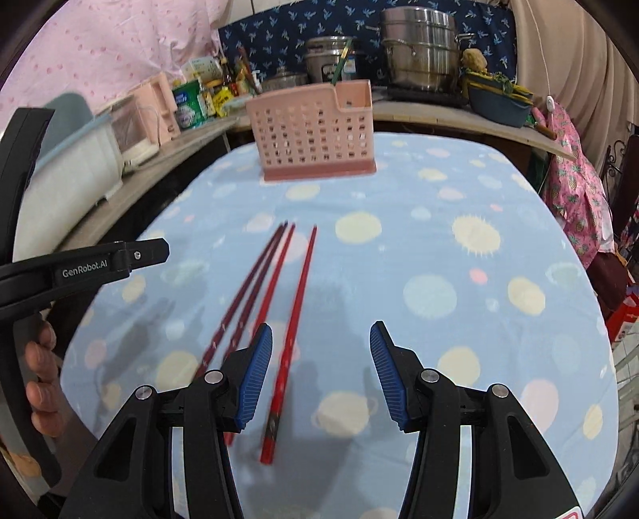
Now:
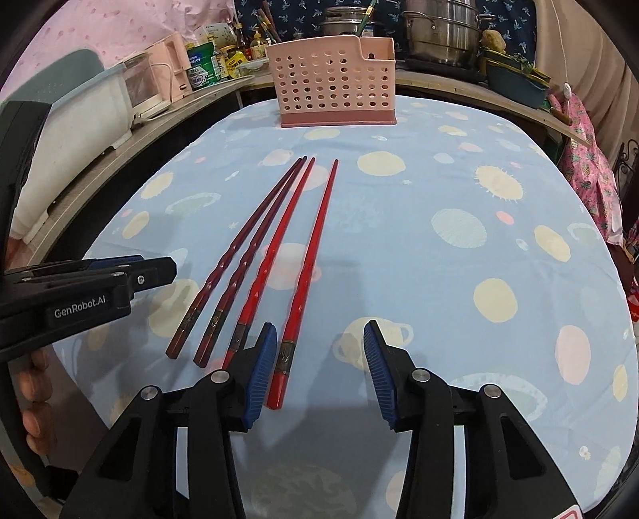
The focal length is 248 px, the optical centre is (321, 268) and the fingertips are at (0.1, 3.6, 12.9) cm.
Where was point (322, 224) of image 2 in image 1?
[301, 302]
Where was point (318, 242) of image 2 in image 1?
[297, 321]
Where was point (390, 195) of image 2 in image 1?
[366, 264]
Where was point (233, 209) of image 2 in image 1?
[221, 282]
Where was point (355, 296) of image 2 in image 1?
[329, 373]
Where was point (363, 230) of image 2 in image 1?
[338, 308]
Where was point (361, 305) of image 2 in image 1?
[334, 382]
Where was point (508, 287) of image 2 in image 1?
[472, 352]
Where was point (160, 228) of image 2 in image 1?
[156, 296]
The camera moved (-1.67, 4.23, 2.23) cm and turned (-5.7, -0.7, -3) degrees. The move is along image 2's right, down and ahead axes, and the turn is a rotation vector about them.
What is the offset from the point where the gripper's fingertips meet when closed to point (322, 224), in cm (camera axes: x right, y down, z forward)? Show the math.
In image 1: (301, 302)
Lens distortion: small
Without the rotation = (301, 302) rotated by (5.7, 0.7, 3) degrees = (303, 276)
Disparity in y = 276 − 224 = 52 px
Pixels from centre = 276 − 268 = 8 px
Depth = (focal length × move down − pixels from centre × move ahead) ÷ disparity = (248 × 4.23 − 8 × 2.23) ÷ 52 = (1049.04 − 17.84) ÷ 52 = 1031.2 ÷ 52 = 19.8 cm
Right of the camera = (x − centre x) × depth ÷ focal length = (322 − 321) × 19.8 ÷ 248 = 0.1 cm
Down from the camera = (y − centre y) × depth ÷ focal length = (224 − 268) × 19.8 ÷ 248 = -3.5 cm
From the fingertips = (right, down, depth) − fingertips = (0.1, -3.5, 19.8) − (0.1, 3.6, 12.9) = (0.0, -7.1, 6.9) cm
If I closed now, would that point be between the fingertips? no
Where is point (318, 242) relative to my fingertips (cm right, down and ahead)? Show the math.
In image 1: (297, 321)
Lens distortion: small
Without the rotation = (297, 321) rotated by (5.7, 0.7, 3) degrees = (298, 294)
Disparity in y = 294 − 242 = 52 px
Pixels from centre = 294 − 268 = 26 px
Depth = (focal length × move down − pixels from centre × move ahead) ÷ disparity = (248 × 4.23 − 26 × 2.23) ÷ 52 = (1049.04 − 57.98) ÷ 52 = 991.06 ÷ 52 = 19.1 cm
Right of the camera = (x − centre x) × depth ÷ focal length = (318 − 321) × 19.1 ÷ 248 = -0.2 cm
Down from the camera = (y − centre y) × depth ÷ focal length = (242 − 268) × 19.1 ÷ 248 = -2.0 cm
From the fingertips = (right, down, depth) − fingertips = (-0.2, -2.0, 19.1) − (0.1, 3.6, 12.9) = (-0.3, -5.6, 6.2) cm
If I closed now, would that point be between the fingertips? no
